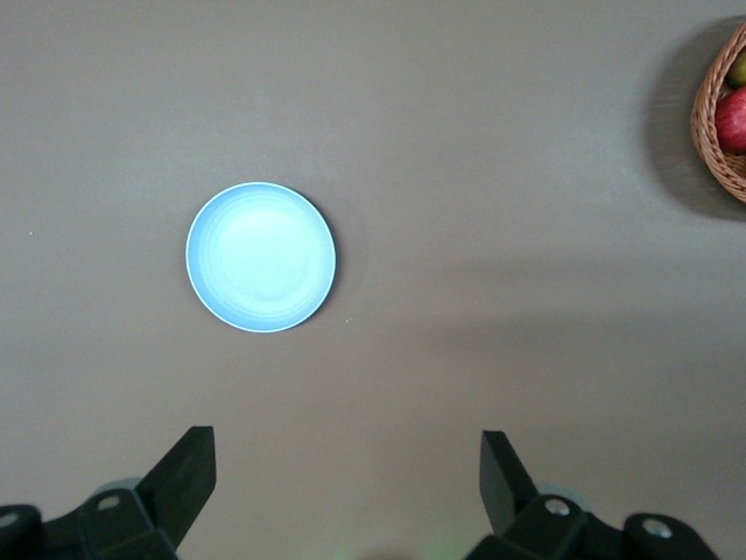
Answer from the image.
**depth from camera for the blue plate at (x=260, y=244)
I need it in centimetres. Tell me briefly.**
The blue plate at (x=260, y=244) is at a depth of 61 cm.

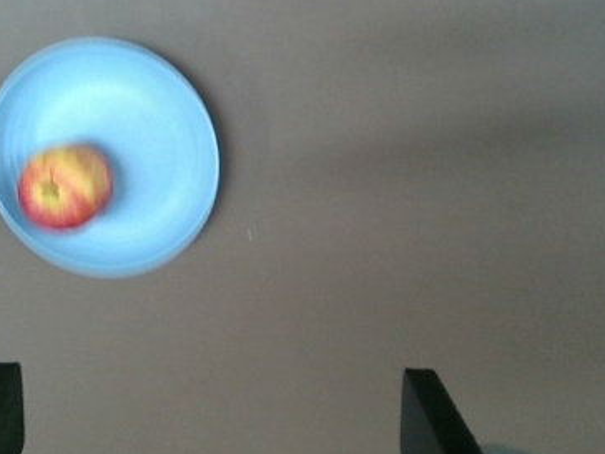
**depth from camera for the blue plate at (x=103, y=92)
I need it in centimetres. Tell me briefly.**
The blue plate at (x=103, y=92) is at a depth of 55 cm.

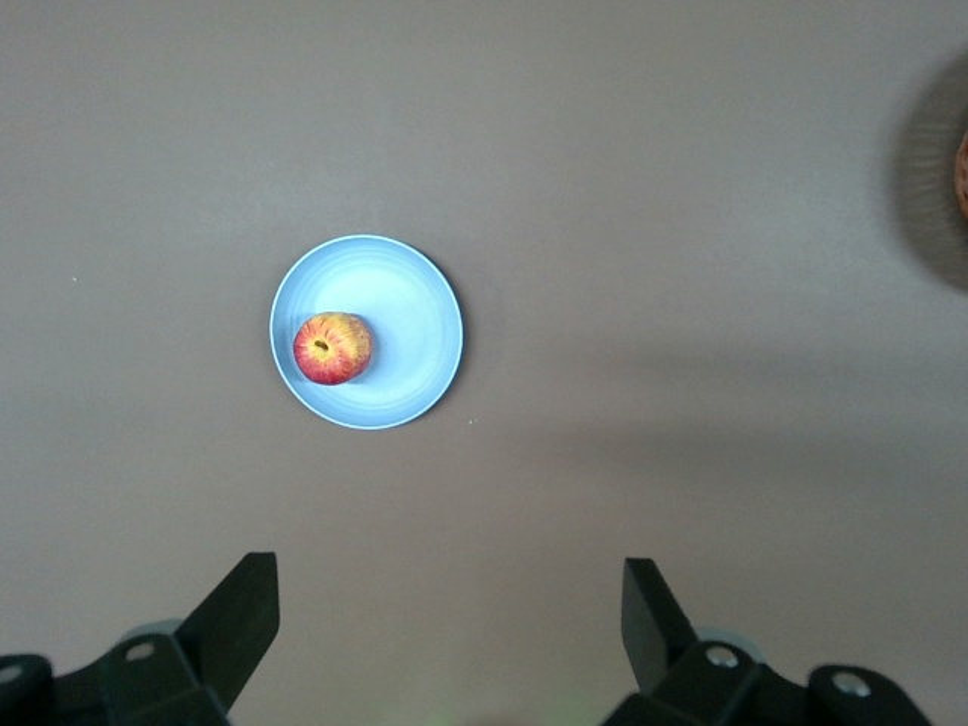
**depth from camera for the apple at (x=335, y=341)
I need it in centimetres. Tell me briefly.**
The apple at (x=335, y=341) is at a depth of 56 cm.

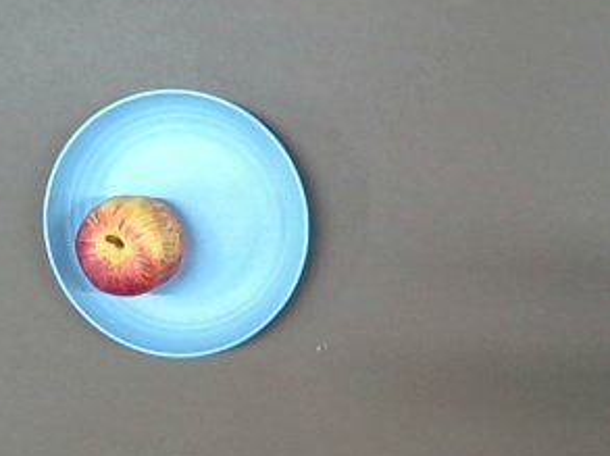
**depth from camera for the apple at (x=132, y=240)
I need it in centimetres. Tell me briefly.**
The apple at (x=132, y=240) is at a depth of 56 cm.

